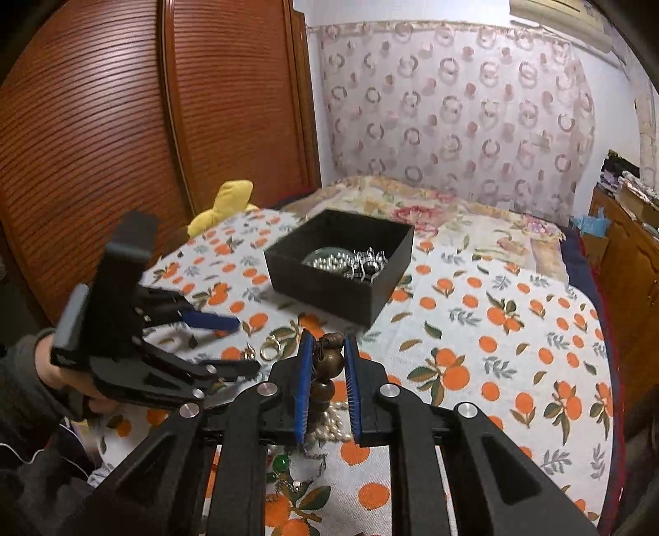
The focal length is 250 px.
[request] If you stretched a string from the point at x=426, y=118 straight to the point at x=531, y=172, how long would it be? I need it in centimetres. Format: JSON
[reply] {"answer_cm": 93.1}
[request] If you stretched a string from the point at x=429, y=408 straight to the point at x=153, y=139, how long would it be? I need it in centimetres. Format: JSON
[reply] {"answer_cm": 99.9}
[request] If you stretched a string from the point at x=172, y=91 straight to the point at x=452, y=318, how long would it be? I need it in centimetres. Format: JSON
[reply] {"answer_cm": 101.4}
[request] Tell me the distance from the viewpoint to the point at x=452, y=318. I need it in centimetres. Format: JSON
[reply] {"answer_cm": 24.2}
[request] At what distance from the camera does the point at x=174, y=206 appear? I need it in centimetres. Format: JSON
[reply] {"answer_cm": 80.0}
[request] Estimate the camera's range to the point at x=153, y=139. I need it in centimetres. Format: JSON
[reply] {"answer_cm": 62.9}
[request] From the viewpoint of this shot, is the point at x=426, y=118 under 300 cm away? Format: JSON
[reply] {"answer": true}
